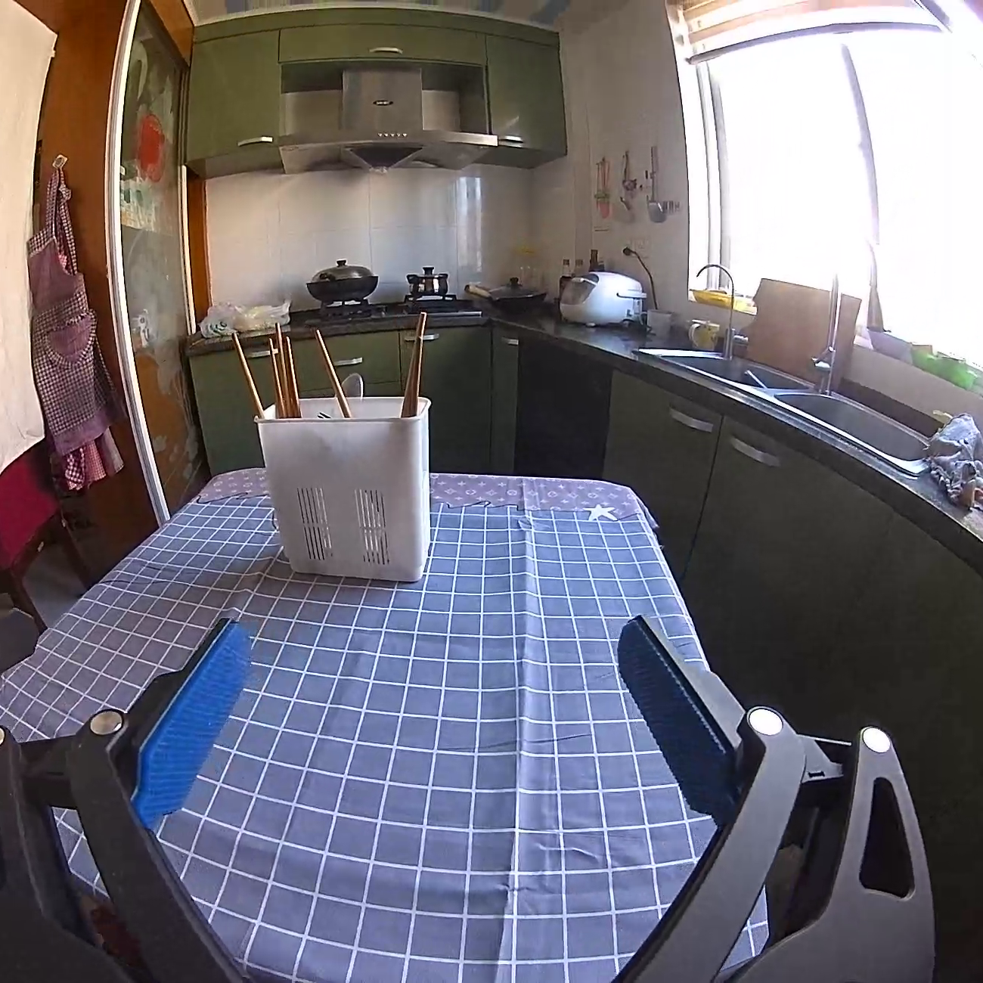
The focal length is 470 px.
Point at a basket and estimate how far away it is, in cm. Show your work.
Location: (346, 482)
Opposite edges: (269, 489), (429, 489)
Span in pixels = 429 - 269 = 160 px
True span ≈ 14.2 cm
Depth = focal length * true span / span in pixels = 470 * 14.2 / 160 = 41.7 cm
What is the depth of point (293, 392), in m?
0.413
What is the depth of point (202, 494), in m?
0.611
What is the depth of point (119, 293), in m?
1.009
